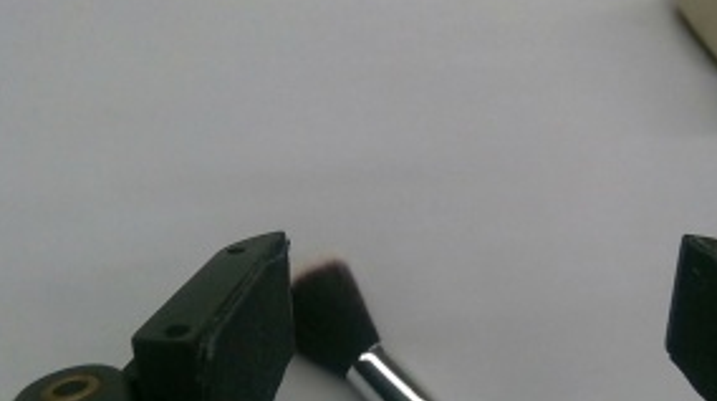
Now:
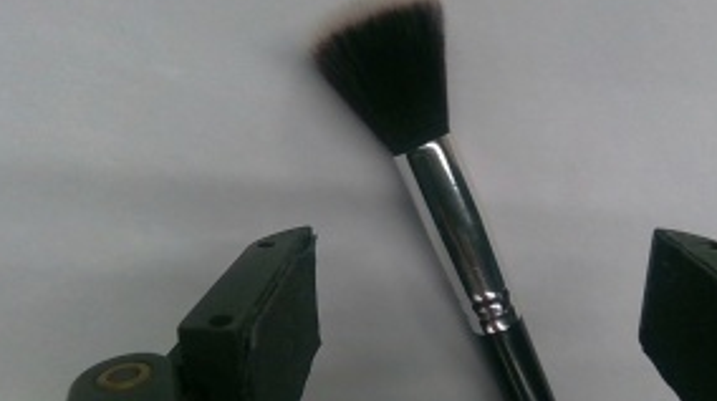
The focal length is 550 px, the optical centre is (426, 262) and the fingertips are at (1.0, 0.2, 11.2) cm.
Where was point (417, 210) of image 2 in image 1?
out of view
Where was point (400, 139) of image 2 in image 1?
[345, 358]
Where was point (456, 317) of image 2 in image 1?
out of view
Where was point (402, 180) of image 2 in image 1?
[360, 393]
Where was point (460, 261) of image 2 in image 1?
out of view
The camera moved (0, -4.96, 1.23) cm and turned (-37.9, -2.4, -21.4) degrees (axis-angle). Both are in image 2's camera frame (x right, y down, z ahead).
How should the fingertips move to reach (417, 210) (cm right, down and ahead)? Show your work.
Match in image 1: out of view, so can't triangulate
Estimated depth ≈ 12.4 cm
Right of the camera = (x - centre x) * depth / focal length = (417 - 426) * 12.4 / 550 = -0.2 cm
Down from the camera = (y - centre y) * depth / focal length = (210 - 262) * 12.4 / 550 = -1.2 cm
From the fingertips = (right, down, depth) - fingertips = (-0.2, -1.2, 12.4) - (1.0, 0.2, 11.2) = (-1.2, -1.4, 1.2) cm
Between the fingers? no
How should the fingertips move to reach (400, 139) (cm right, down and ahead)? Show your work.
Match in image 1: (345, 358)
Lens distortion: small
With the camera's turn undone = (345, 358) rotated by (37.9, 2.4, 21.4) degrees = (402, -59)
Parallax in y = -59 - 139 = -198 px
Pixels from centre = -59 - 262 = -321 px
Depth = (focal length * move down - pixels from centre * move ahead) / parallax = (550 * (-4.96) - (-321) * 1.23) / (-198) = (-2728 - (-394.83)) / (-198) = -2333.17 / (-198) = 11.8 cm
Right of the camera = (x - centre x) * depth / focal length = (400 - 426) * 11.8 / 550 = -0.6 cm
Down from the camera = (y - centre y) * depth / focal length = (139 - 262) * 11.8 / 550 = -2.6 cm
From the fingertips = (right, down, depth) - fingertips = (-0.6, -2.6, 11.8) - (1.0, 0.2, 11.2) = (-1.6, -2.8, 0.6) cm
Between the fingers? no
